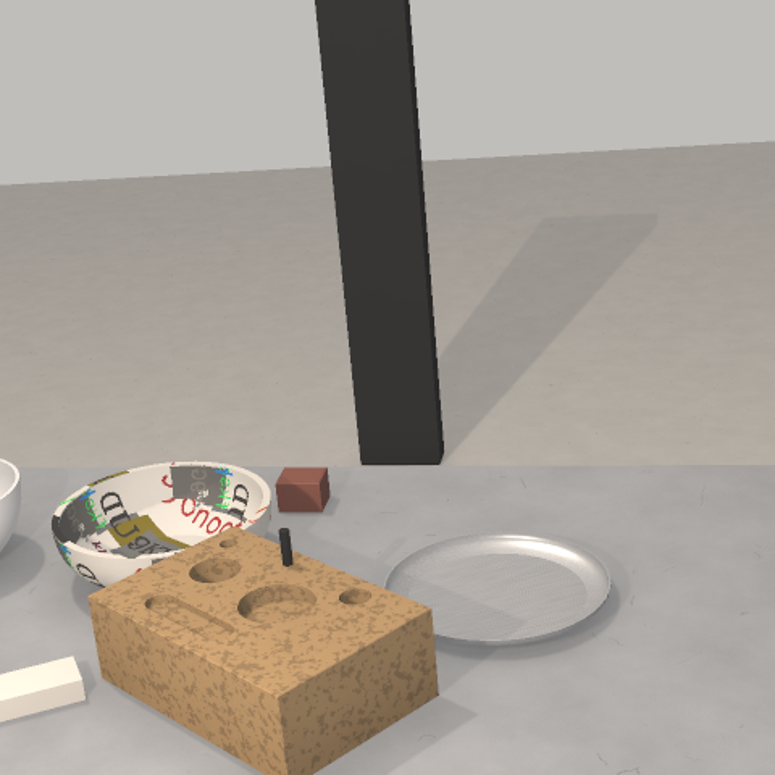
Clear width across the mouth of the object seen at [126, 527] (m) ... 0.133
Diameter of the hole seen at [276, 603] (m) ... 0.043
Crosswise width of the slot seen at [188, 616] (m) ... 0.017
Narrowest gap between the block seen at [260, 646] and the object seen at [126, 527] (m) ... 0.007
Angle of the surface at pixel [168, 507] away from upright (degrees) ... 43
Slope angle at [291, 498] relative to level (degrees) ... 90
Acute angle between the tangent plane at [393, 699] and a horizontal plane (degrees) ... 90
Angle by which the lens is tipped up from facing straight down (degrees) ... 69
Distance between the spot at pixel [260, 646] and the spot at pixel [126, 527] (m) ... 0.270
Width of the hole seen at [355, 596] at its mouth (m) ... 0.018
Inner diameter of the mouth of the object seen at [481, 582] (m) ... 0.132
